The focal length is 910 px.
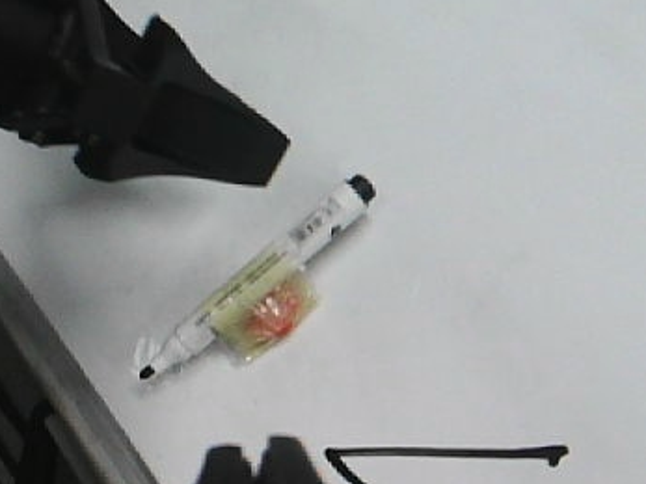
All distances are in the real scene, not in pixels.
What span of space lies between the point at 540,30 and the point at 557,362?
6.19 inches

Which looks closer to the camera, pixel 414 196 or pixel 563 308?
pixel 563 308

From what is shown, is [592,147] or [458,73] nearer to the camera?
[592,147]

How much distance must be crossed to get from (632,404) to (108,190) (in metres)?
0.271

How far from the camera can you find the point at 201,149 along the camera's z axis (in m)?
0.310

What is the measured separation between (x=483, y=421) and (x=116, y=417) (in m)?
0.165

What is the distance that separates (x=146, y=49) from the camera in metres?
0.293

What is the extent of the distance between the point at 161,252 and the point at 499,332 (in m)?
0.168

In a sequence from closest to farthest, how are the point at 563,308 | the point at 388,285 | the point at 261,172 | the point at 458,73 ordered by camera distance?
the point at 261,172 < the point at 563,308 < the point at 388,285 < the point at 458,73

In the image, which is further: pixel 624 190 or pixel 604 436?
pixel 624 190

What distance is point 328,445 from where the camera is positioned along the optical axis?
371 millimetres

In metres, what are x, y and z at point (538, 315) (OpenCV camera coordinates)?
(0.085, 0.029, 0.366)

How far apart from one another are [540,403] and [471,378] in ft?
0.091

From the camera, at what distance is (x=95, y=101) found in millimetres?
274

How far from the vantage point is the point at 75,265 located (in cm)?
45.3

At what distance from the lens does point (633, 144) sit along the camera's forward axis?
0.385 m

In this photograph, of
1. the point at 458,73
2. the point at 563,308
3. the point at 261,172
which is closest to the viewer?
the point at 261,172

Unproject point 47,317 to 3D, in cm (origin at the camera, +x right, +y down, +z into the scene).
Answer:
(-13.7, 3.7, 44.5)

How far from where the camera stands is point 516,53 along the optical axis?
423mm

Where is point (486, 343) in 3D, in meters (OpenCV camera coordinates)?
(0.065, 0.041, 0.368)

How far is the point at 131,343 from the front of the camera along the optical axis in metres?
0.423

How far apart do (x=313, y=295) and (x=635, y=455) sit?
0.143m

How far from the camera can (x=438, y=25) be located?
444 millimetres
